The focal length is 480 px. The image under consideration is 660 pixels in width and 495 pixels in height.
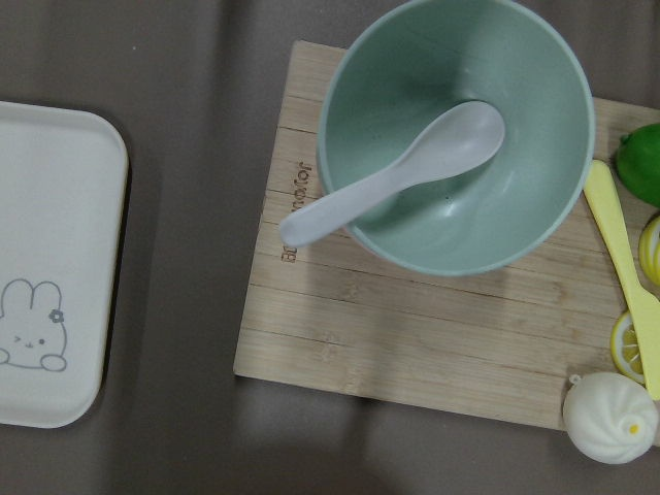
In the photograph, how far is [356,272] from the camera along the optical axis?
0.333 metres

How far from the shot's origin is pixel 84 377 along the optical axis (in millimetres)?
335

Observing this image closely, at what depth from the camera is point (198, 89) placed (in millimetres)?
343

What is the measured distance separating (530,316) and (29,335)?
0.353 metres

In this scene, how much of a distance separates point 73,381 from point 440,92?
311 millimetres

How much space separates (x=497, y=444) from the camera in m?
0.341

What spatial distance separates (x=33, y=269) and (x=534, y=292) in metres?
0.354

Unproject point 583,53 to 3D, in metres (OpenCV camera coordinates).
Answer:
(0.186, -0.143, 0.351)

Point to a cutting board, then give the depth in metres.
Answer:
(413, 330), 0.333 metres

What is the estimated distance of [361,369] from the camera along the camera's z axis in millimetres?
332

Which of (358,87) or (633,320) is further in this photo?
(633,320)

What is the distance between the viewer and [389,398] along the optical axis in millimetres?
333

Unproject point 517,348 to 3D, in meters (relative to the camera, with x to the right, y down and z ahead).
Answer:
(0.131, 0.072, 0.335)

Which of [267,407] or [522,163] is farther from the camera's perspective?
[267,407]

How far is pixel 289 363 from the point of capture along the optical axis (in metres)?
0.331

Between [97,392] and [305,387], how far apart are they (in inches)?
5.75

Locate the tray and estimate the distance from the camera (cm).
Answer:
[52, 259], 33.7 cm

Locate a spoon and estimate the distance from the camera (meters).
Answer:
[454,135], 0.270 meters

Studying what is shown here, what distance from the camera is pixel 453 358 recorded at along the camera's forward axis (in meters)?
0.334

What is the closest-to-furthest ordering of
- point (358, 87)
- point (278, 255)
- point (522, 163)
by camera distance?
point (358, 87) → point (522, 163) → point (278, 255)
